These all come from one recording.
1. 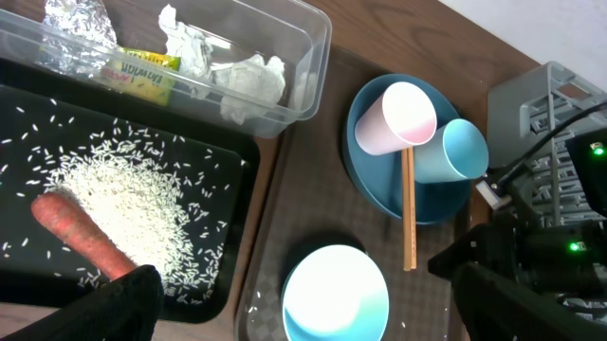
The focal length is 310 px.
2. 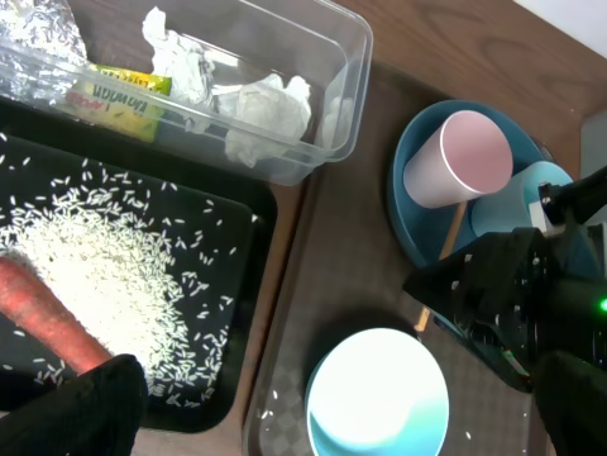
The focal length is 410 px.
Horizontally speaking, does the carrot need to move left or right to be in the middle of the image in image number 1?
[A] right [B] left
A
